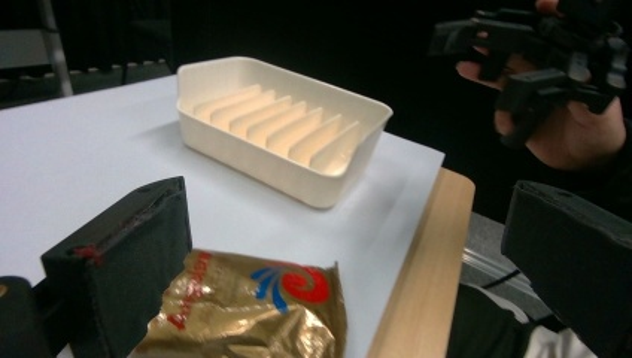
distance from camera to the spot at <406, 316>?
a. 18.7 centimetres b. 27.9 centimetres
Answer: b
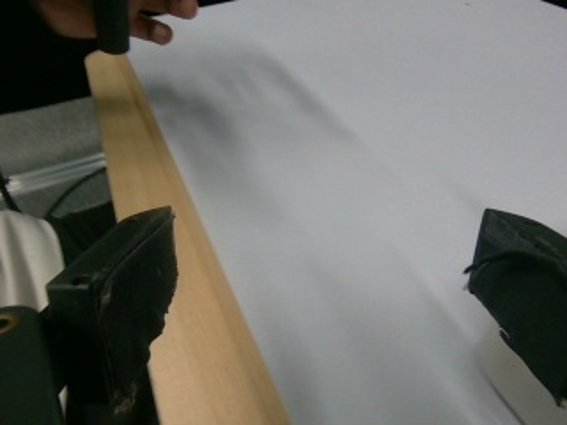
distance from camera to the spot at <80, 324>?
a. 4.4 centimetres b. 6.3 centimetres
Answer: b
